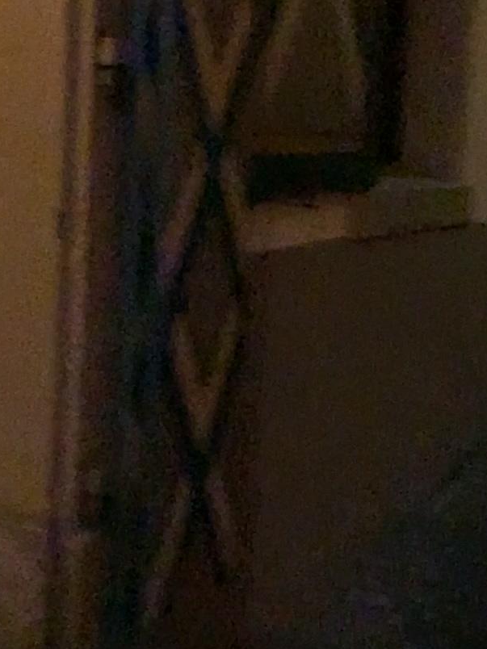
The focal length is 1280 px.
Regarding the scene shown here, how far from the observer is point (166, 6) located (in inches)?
86.5

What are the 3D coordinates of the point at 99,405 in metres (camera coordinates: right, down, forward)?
(-0.25, 0.14, 2.30)

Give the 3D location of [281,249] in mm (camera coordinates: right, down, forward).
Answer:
(87, -174, 2934)

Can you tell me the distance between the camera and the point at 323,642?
3189 millimetres

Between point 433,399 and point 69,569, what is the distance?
215 cm

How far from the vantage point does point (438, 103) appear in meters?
4.42

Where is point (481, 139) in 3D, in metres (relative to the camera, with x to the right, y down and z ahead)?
(0.86, -0.66, 4.56)

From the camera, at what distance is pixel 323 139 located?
3131 mm

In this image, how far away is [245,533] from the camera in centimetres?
281

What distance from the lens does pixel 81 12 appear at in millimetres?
2150

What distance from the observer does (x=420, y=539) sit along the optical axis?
153 inches

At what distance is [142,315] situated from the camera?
2.29 m

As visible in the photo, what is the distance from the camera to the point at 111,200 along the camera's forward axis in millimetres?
2237
